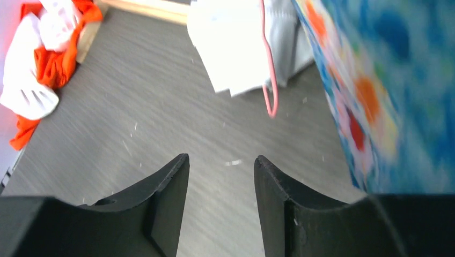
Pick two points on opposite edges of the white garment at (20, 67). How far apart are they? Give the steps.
True size ~ 16.2 cm
Edges: (13, 37), (33, 119)
Size in the image = sqrt((33 - 13)**2 + (119 - 37)**2) = 84 px
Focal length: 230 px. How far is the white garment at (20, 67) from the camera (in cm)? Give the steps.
Distance = focal length * true size / size in the image = 230 * 16.2 / 84 = 44.4 cm
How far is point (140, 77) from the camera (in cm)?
40.8
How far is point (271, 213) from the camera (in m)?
0.094
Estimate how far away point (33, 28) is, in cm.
45.0
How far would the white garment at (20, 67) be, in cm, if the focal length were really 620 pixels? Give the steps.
Distance = focal length * true size / size in the image = 620 * 16.2 / 84 = 119.6 cm
